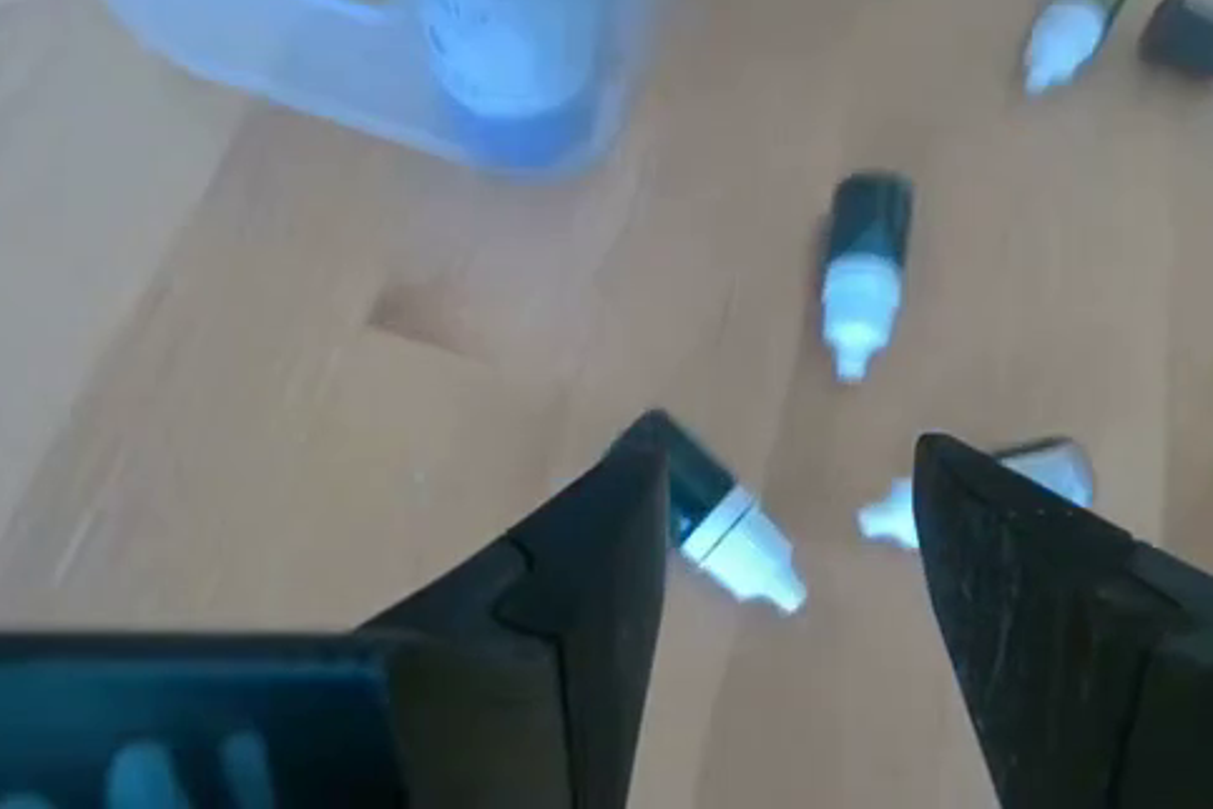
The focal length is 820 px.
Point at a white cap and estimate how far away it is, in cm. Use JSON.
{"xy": [1071, 26], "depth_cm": 22.0}
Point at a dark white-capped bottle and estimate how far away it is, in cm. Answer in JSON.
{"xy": [1209, 41], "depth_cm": 22.8}
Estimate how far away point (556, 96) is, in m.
0.170
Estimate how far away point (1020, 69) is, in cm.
23.2
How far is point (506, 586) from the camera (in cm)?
6.8
